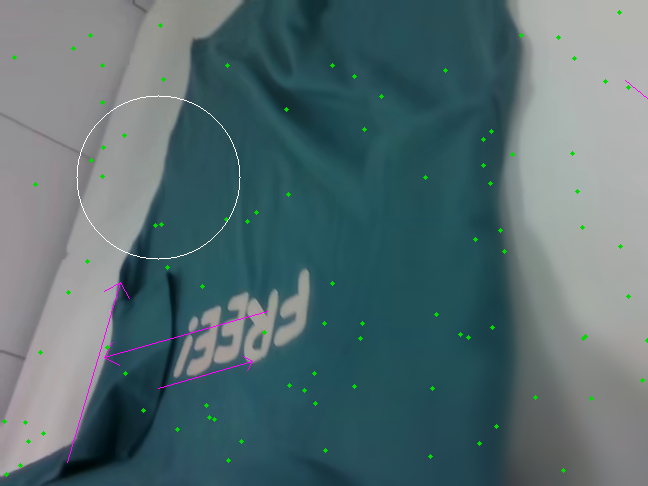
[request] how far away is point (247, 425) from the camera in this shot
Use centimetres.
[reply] 38.7
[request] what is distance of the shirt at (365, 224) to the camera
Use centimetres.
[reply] 37.4
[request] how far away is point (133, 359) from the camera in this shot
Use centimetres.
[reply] 55.8
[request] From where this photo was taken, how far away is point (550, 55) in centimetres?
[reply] 31.8
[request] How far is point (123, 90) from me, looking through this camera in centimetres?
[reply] 121.9
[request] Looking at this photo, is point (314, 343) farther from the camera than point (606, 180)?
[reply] Yes.
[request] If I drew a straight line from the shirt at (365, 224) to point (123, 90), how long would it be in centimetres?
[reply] 99.2
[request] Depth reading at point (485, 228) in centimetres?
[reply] 29.9
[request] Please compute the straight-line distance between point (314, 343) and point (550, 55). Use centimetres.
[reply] 20.4
